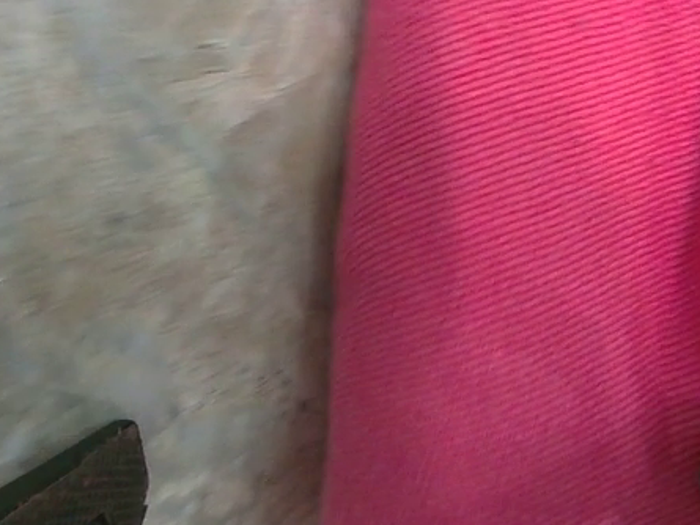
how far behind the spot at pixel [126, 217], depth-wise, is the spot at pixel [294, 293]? 2.5 centimetres.
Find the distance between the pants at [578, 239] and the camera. 9.6 centimetres.
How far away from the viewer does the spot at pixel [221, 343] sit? 11.0 centimetres.
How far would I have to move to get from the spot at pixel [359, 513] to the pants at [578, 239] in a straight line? 6.0 centimetres.
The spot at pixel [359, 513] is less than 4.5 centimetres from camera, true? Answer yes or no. No.
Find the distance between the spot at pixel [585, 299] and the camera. 9.7 centimetres.
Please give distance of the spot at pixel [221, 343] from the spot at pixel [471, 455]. 4.6 centimetres.
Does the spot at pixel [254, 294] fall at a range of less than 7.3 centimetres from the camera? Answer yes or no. No.
